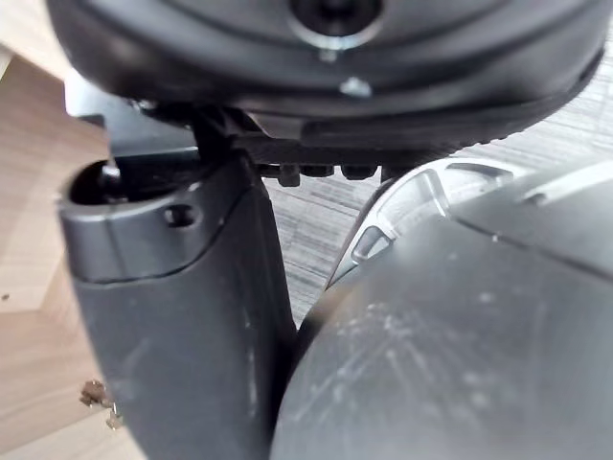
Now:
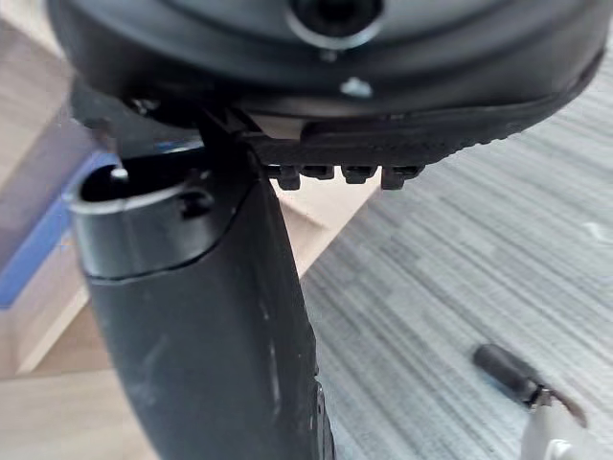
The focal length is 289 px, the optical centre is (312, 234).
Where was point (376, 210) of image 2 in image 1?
hidden
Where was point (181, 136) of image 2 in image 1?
moved
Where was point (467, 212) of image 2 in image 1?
hidden
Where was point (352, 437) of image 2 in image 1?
hidden
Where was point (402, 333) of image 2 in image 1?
hidden
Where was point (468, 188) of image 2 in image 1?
hidden
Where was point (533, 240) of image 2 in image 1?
hidden
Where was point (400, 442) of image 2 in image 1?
hidden
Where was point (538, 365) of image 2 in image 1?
hidden
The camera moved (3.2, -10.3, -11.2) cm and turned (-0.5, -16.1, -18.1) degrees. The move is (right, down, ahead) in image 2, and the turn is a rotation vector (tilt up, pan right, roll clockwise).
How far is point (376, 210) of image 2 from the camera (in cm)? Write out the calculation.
In image 1: hidden, so can't triangulate
Estimated depth ≈ 76.8 cm
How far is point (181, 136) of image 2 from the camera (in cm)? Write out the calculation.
In image 1: it moved, so can't triangulate
Estimated depth ≈ 5.2 cm
